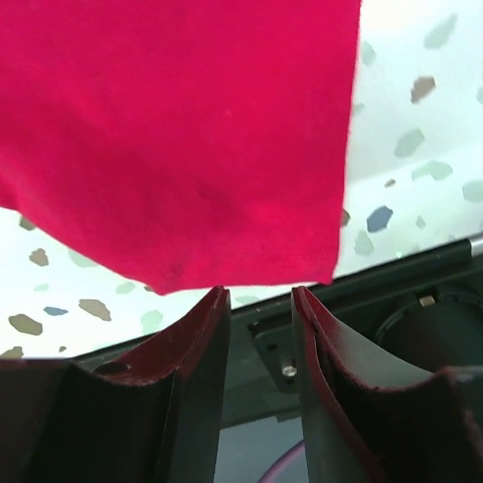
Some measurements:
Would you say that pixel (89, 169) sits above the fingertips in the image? yes
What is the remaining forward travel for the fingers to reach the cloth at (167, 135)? 53 mm
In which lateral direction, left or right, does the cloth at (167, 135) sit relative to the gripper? left
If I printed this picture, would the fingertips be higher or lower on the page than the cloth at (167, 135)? lower
